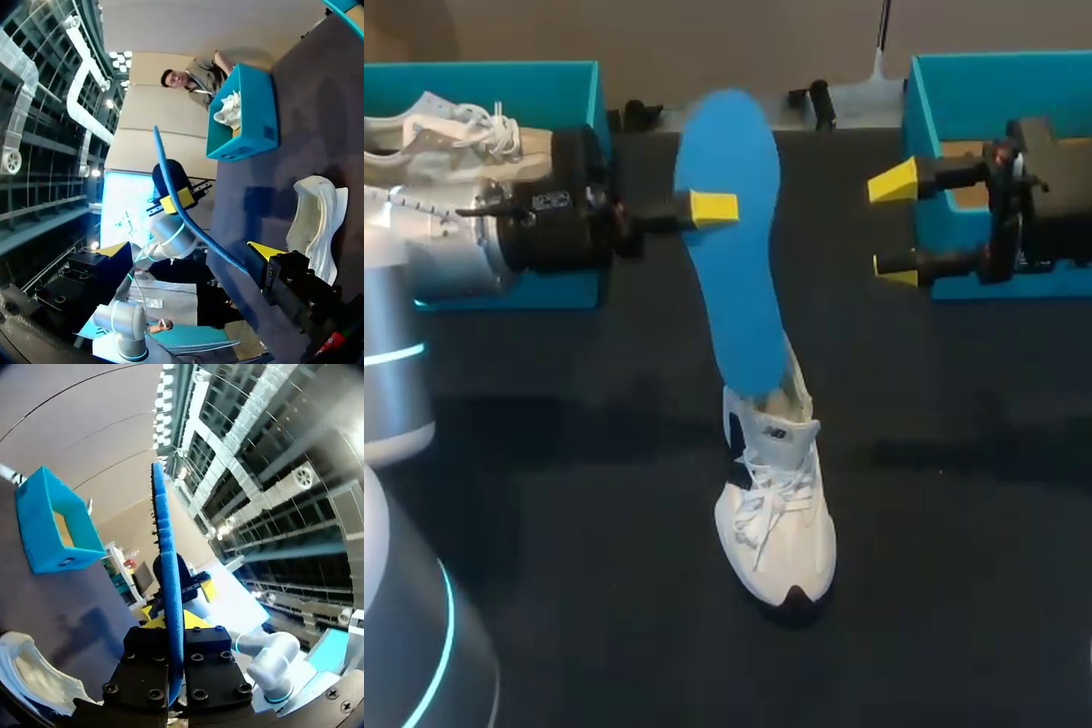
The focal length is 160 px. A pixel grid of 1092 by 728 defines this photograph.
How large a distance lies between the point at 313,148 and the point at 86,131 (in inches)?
238.78

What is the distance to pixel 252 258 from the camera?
0.098 meters

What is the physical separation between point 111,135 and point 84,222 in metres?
3.645

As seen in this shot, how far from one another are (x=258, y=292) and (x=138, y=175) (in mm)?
1733

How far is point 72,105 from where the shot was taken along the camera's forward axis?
316.9 centimetres

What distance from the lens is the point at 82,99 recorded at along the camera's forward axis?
415.5 centimetres

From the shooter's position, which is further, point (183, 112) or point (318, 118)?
point (183, 112)

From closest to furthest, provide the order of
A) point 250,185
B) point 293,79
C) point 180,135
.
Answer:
point 293,79
point 250,185
point 180,135

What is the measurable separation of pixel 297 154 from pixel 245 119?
7.04 inches

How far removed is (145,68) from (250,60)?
4.872 ft

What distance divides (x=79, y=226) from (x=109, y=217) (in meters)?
4.830

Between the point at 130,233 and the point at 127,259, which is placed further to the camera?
the point at 130,233

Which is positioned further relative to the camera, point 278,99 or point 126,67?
point 126,67

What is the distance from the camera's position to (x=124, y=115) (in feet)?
7.022

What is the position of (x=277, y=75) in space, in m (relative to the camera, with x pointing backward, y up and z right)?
(-0.399, 0.386, 0.335)

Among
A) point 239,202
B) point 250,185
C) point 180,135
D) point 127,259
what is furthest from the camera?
point 180,135

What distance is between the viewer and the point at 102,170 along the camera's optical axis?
596.8 cm

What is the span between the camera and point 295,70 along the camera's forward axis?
307 millimetres

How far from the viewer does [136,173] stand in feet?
6.246

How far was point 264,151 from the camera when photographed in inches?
19.70

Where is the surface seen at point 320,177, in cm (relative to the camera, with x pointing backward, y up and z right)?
(-20.7, 1.0, 24.8)

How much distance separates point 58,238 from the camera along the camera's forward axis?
3.955m

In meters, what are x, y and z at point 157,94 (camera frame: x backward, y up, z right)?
(-2.205, 1.363, -0.382)
